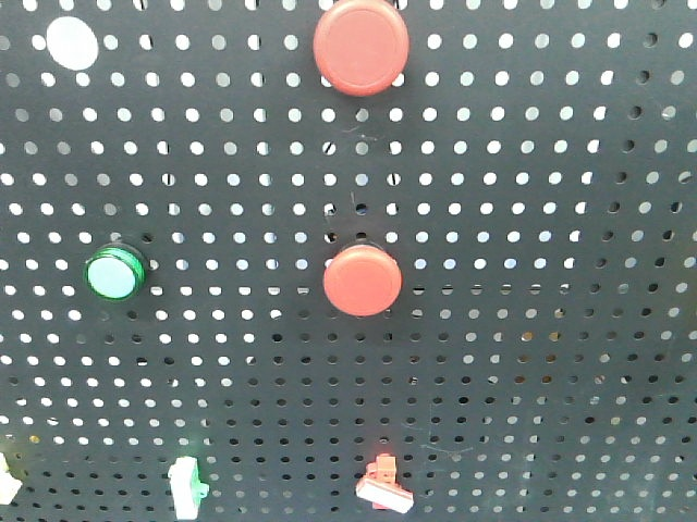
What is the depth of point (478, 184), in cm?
26.5
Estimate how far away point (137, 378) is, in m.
0.319
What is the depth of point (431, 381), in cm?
31.9
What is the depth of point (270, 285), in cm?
29.0
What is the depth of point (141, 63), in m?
0.240
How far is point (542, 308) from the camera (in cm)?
29.8
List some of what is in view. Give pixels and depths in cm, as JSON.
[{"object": "green round push button", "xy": [113, 273], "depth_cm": 27.3}, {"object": "black perforated pegboard panel", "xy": [211, 140], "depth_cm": 25.5}]
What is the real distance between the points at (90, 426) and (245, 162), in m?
0.204
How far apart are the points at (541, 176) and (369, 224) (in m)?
0.088
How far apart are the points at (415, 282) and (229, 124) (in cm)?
12.5
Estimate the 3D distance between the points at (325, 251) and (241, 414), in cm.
12.3
